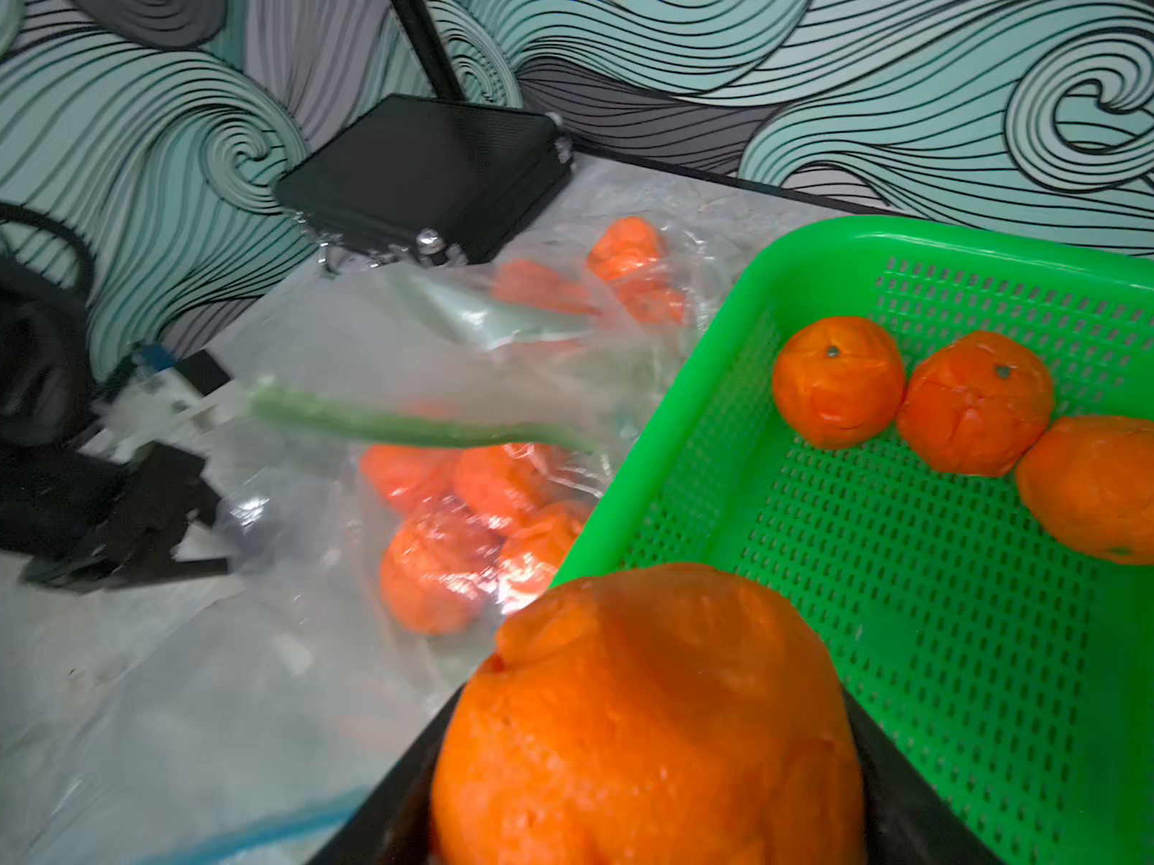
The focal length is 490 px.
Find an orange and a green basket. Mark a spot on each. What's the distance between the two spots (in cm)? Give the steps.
Orange: at (1115, 478), depth ≈ 22.2 cm
Green basket: at (1096, 698), depth ≈ 22.7 cm
Offset in the image plane ≈ 9.7 cm
Depth offset = 22.7 - 22.2 = 0.5 cm
Total distance = √(offset in the image plane² + depth offset²) = √(9.7² + 0.5²) = 9.7 cm
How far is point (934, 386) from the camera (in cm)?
26.9
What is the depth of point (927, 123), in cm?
39.8
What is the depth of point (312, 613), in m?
0.328
